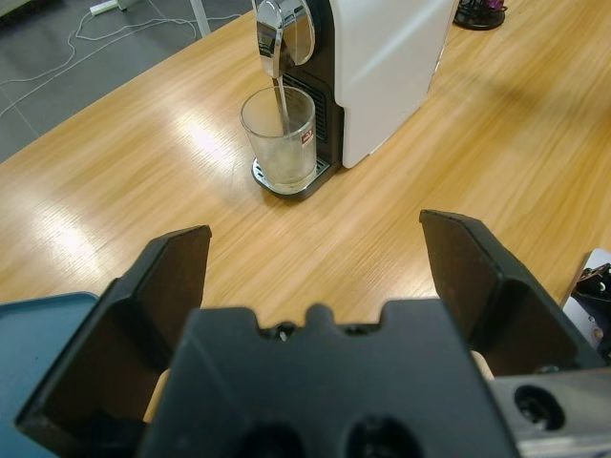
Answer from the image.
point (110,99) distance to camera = 18.3 in.
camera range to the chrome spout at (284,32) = 8.7 in.
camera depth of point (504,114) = 15.9 in.
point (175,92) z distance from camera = 18.2 in.
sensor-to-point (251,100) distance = 10.9 in.
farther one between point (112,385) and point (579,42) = Point (579,42).
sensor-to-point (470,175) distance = 14.2 in.
